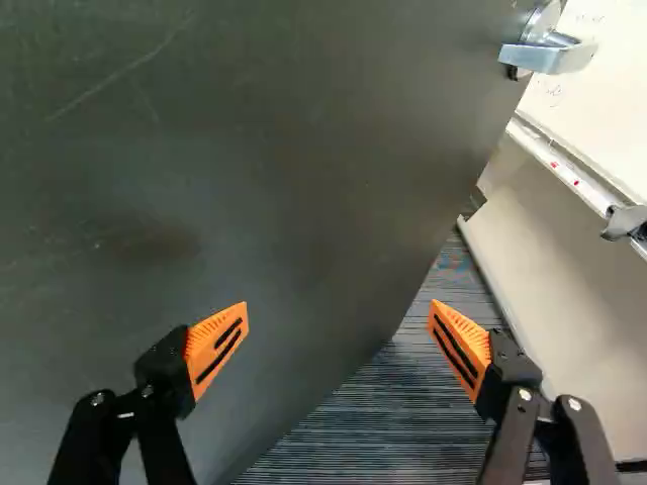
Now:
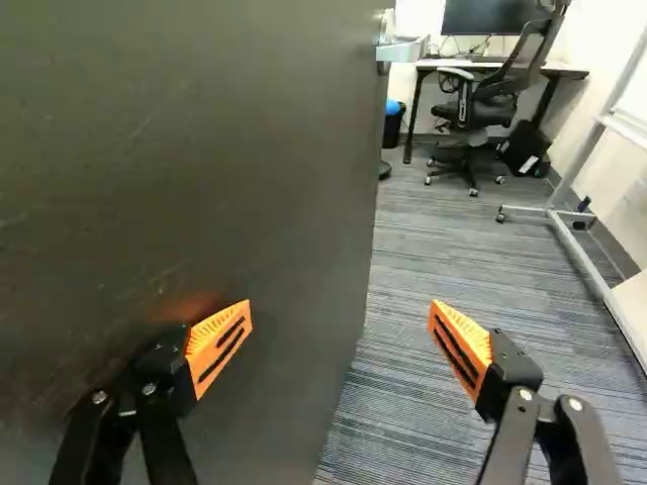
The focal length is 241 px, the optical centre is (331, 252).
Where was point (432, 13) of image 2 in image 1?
out of view
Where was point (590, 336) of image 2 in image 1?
[451, 255]
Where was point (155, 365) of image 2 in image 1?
on the gripper
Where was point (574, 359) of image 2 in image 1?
[438, 272]
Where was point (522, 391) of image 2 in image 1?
on the gripper
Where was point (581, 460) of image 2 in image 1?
on the gripper
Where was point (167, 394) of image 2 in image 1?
on the gripper
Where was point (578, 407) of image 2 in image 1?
on the gripper
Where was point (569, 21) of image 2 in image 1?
out of view
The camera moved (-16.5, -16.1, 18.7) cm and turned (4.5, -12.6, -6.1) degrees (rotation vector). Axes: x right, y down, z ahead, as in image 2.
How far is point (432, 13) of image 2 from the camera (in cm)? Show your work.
Match in image 1: out of view, so can't triangulate
Depth by eye ≈ 198.3 cm
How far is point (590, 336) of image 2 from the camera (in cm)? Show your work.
Match in image 1: (451, 255)
Lens distortion: too large to triangulate
Depth by eye ≈ 102.7 cm
